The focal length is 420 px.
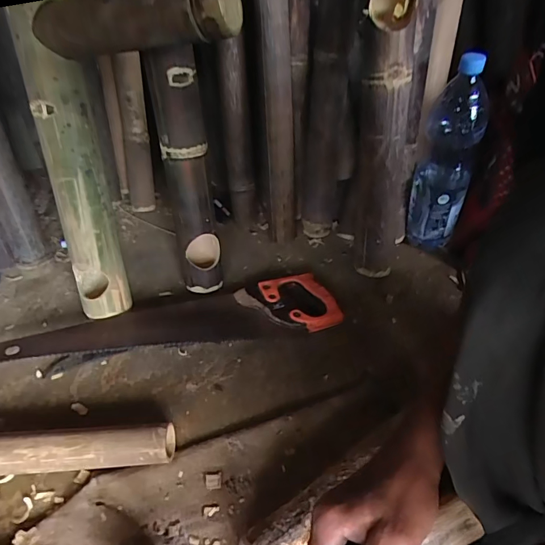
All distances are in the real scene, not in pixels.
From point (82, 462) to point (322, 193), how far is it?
1.971ft

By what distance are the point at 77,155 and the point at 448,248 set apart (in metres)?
0.641

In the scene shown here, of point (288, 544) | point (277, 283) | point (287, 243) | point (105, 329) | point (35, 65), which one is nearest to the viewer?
point (288, 544)

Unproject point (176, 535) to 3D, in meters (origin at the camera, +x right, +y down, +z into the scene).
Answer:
(-0.109, 0.297, 0.470)

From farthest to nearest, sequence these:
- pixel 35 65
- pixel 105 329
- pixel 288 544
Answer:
pixel 105 329
pixel 35 65
pixel 288 544

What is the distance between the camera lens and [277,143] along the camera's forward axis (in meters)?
0.683

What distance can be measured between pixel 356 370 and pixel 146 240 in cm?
46.8

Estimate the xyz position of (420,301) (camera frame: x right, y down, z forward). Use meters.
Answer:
(0.251, 0.050, 0.705)

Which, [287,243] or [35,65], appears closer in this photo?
[35,65]

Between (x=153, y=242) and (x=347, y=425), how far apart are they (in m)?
0.494

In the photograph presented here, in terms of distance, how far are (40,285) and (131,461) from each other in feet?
1.255

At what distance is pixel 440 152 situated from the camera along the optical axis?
712 millimetres

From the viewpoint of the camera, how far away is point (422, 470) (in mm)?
315

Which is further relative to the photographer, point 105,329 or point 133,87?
point 133,87

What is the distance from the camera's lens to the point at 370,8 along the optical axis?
0.552 m

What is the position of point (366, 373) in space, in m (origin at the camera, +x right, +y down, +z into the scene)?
(0.139, 0.149, 0.613)

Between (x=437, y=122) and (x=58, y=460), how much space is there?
720mm

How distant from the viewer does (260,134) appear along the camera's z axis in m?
0.821

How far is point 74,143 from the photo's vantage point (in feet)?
1.740

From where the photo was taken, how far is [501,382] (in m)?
0.238

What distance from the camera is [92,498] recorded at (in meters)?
0.491

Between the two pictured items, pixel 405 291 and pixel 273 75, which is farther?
pixel 405 291

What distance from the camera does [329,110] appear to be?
2.323 feet
